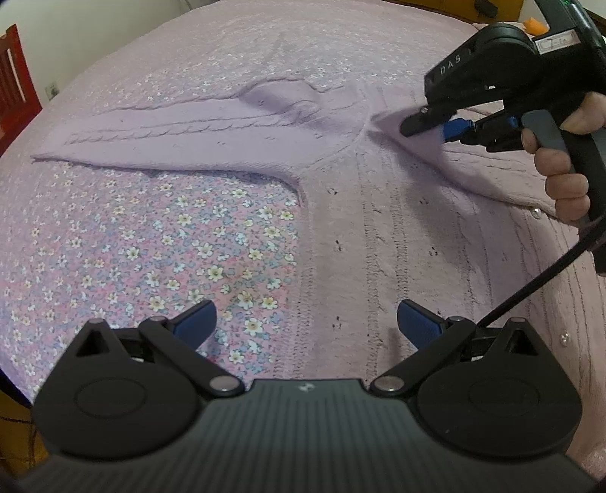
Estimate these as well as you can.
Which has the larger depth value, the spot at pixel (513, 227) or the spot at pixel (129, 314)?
The spot at pixel (513, 227)
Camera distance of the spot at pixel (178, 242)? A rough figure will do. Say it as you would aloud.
Twenty centimetres
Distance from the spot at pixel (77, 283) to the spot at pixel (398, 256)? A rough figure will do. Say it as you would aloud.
Twenty-five centimetres
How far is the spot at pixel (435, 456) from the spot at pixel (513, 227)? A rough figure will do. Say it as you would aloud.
Twenty-four centimetres
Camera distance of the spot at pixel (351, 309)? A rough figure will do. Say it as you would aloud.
Seventeen centimetres
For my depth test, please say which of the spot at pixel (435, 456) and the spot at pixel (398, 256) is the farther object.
The spot at pixel (398, 256)
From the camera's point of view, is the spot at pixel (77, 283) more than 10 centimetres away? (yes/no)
Yes
